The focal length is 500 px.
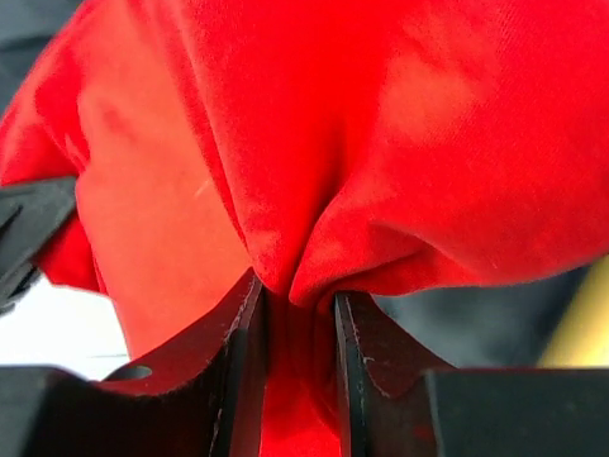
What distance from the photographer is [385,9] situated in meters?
0.13

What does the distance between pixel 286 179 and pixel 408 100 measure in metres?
0.04

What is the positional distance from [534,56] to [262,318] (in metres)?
0.10

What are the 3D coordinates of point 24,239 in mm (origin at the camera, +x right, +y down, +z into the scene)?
(-141, 6, 256)

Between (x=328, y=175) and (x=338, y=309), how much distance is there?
40 millimetres

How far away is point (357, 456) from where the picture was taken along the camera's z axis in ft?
0.27

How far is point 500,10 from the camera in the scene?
0.13 metres

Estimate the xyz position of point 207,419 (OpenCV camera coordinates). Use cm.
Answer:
(-1.4, 2.7, 7.1)

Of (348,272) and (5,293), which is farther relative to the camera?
(5,293)

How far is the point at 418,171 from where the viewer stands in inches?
4.92

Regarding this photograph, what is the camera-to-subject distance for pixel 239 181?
5.33 inches

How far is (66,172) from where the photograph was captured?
0.27 meters

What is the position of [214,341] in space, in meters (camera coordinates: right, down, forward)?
(-0.016, 0.020, 0.089)

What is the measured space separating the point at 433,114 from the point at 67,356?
2.331 ft

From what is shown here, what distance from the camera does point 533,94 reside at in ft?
0.41

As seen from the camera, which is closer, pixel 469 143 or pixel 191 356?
pixel 191 356

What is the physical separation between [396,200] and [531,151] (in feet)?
0.12

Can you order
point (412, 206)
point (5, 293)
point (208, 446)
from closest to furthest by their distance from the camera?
point (208, 446), point (412, 206), point (5, 293)

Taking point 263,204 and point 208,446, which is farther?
point 263,204

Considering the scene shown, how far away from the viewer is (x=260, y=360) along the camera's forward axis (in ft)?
0.40

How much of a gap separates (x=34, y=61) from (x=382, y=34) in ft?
1.55

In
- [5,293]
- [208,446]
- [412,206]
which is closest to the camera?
[208,446]

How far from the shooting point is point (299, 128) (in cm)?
13.5
